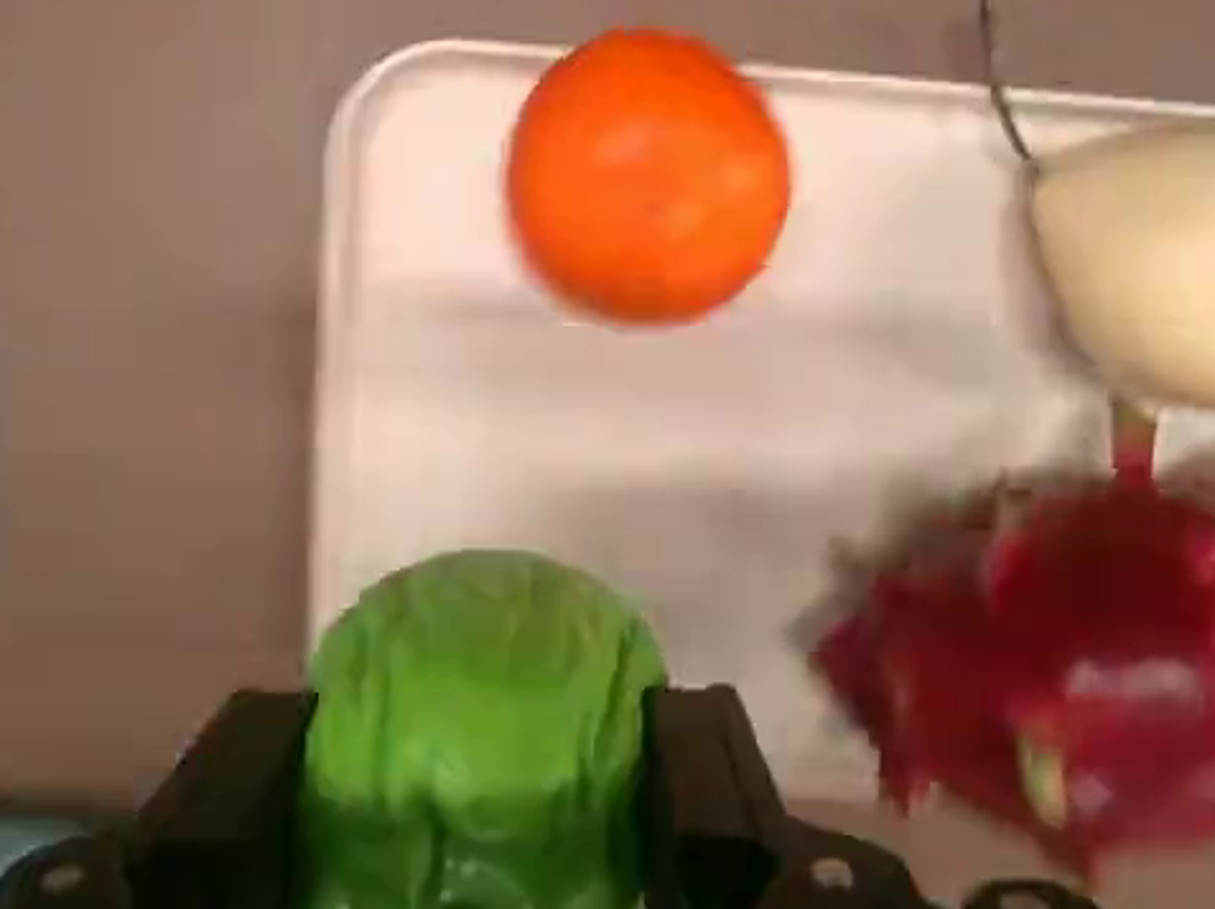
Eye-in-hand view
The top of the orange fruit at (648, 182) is 72 mm above the table.
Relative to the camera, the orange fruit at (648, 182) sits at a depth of 223 mm.
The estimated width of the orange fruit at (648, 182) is 66 mm.
